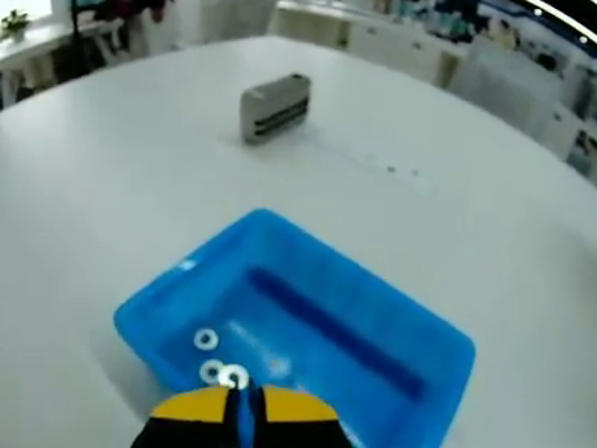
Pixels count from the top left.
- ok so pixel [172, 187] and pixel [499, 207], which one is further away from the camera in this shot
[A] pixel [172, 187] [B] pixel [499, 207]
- B
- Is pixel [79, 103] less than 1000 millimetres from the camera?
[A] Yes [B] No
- A
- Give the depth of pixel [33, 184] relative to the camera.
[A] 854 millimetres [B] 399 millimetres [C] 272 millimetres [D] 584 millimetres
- C
